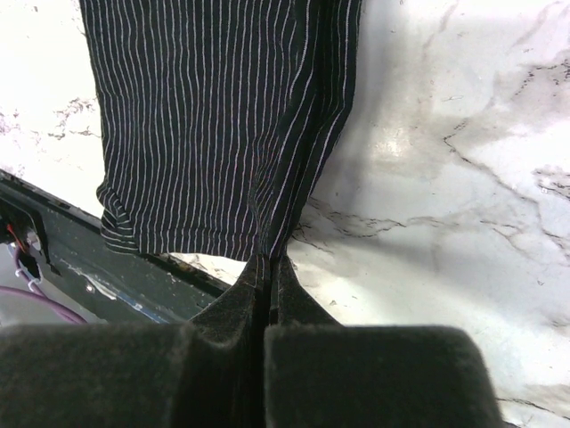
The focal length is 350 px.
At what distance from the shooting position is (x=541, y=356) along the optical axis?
13.8 centimetres

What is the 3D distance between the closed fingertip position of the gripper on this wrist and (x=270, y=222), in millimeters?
17

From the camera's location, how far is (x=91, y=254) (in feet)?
1.160

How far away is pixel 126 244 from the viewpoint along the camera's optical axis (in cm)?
23.8

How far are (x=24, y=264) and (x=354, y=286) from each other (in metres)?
0.521

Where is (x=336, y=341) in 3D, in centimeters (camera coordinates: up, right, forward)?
(-1.1, 0.4, 3.2)

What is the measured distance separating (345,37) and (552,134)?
0.255 ft

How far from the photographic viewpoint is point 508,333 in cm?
14.3

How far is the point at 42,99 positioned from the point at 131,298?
0.191m

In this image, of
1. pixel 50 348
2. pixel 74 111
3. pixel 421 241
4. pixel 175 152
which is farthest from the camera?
pixel 74 111

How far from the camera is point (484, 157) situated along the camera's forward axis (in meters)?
0.123

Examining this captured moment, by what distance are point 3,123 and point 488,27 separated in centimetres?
42.7

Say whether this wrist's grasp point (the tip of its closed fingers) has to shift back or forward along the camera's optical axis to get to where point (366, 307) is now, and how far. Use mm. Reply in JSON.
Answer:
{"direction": "forward", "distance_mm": 30}

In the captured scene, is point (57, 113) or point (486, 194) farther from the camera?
point (57, 113)

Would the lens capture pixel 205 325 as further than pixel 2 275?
No

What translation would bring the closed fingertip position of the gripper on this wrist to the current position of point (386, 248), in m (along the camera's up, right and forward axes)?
(0.005, 0.051, 0.010)

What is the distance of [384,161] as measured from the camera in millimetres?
144

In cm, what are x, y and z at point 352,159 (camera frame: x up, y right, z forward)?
(2.5, 2.8, 15.2)

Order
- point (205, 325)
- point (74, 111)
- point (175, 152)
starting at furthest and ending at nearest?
1. point (74, 111)
2. point (175, 152)
3. point (205, 325)

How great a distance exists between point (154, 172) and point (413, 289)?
15.8 cm

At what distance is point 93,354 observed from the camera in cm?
3.1

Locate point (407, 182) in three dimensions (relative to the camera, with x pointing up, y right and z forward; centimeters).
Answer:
(1.4, 4.9, 14.2)

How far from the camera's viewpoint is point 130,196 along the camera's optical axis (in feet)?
0.722

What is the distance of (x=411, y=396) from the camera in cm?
2.9

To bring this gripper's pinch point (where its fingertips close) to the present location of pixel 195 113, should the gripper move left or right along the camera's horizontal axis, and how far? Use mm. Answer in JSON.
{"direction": "left", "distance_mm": 42}

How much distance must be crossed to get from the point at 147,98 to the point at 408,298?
17.4cm
